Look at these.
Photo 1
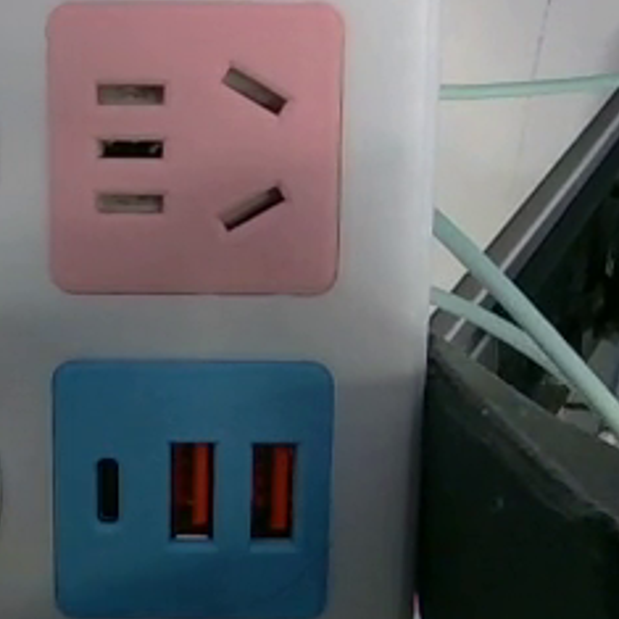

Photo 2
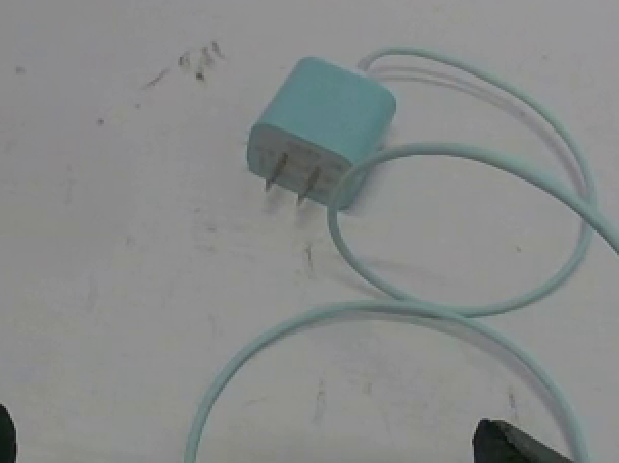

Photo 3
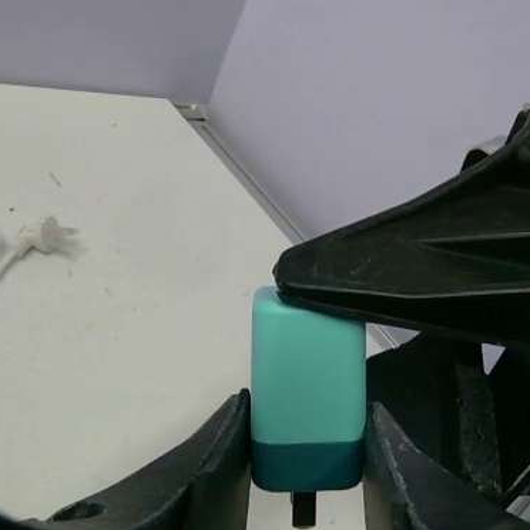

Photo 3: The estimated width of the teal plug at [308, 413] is 26 mm.
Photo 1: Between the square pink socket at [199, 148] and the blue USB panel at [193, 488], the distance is 40 mm.
